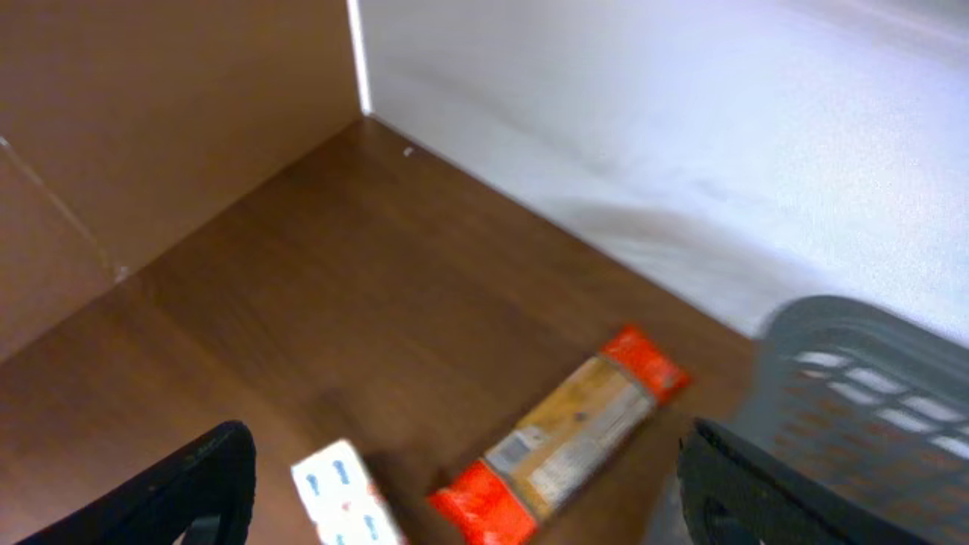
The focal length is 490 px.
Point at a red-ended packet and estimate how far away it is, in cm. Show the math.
Location: (517, 485)
Endpoints: (533, 409), (589, 474)
Size in pixels = √((589 − 533)² + (474 − 409)²) = 86 px
Real size ≈ 8.4 cm
Distance = focal length × real size ÷ size in pixels = 490 × 8.4 ÷ 86 = 47.9 cm
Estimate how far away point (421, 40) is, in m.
0.636
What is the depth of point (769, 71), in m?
0.420
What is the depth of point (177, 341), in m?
0.558
